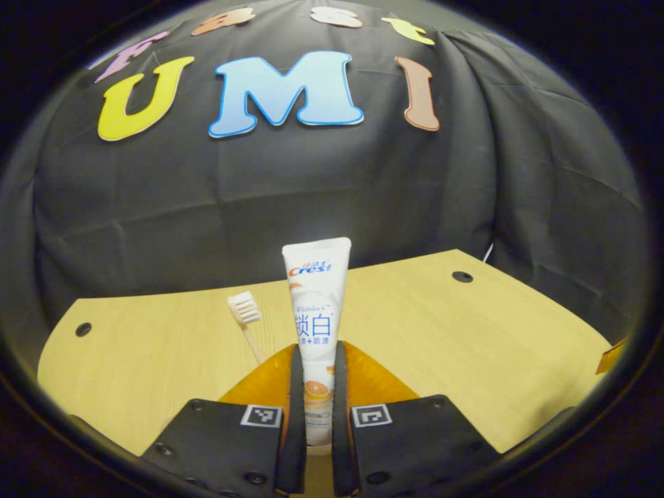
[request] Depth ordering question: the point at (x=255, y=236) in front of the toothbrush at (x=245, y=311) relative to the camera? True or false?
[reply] false
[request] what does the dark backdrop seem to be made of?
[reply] black fabric
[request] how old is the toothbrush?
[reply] can't tell from the photo
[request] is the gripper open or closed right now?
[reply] closed around the tube
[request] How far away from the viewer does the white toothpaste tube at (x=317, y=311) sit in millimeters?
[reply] 127 mm
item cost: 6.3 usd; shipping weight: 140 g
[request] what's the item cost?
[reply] 6.3 usd
